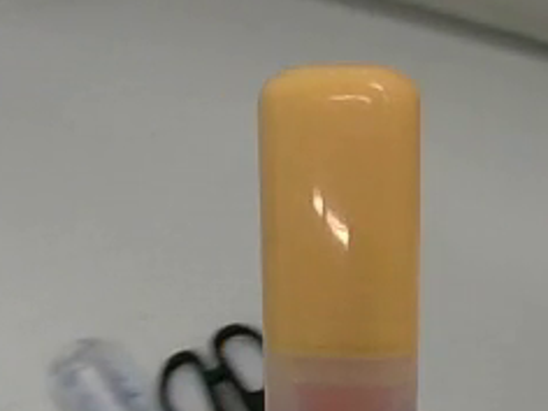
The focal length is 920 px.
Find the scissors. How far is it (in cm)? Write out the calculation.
Pixel: (217, 372)
Edge pixels: (158, 385), (244, 382)
Apparent size = sqrt((244 - 158)^2 + (385 - 382)^2) = 86 px
True size: about 4.6 cm
Depth = focal length * true size / apparent size = 920 * 4.6 / 86 = 49.2 cm
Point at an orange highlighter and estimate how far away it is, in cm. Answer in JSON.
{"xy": [340, 124], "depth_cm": 12.7}
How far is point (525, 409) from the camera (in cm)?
44.1
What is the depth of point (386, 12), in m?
0.633
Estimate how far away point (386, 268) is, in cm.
13.0
